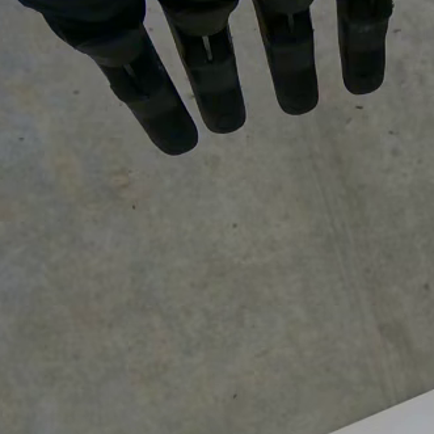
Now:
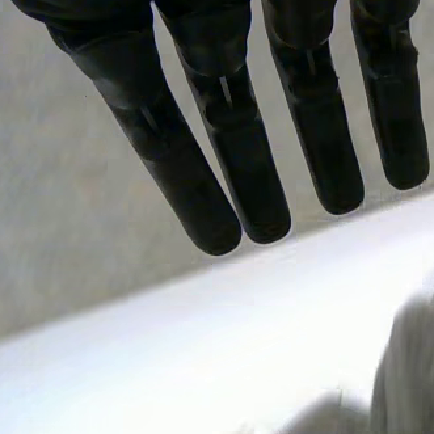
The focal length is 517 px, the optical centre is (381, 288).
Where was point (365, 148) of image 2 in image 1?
[412, 331]
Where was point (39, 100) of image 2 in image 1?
[110, 311]
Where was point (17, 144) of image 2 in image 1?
[85, 354]
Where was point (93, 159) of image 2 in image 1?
[154, 362]
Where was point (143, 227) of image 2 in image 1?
[198, 424]
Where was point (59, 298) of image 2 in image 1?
out of view
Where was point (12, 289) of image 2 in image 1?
out of view
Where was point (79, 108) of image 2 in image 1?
[145, 316]
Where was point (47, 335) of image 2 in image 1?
out of view
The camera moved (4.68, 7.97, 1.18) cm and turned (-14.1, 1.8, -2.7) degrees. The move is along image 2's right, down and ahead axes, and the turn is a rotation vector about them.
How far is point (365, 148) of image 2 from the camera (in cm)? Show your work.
In image 1: (412, 331)
Lens distortion: small
With the camera's turn undone = (412, 331) rotated by (14.1, -1.8, 2.7) degrees = (397, 204)
Disparity in y = 204 - 148 = 56 px
Pixels from centre = 204 - 288 = -84 px
Depth = (focal length * move down - pixels from centre * move ahead) / disparity = (517 * 7.97 - (-84) * 1.18) / 56 = (4120.49 - (-99.12)) / 56 = 4219.61 / 56 = 75.4 cm
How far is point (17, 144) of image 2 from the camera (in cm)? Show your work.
In image 1: (85, 354)
Lens distortion: too large to triangulate
Estimated depth ≈ 60.4 cm
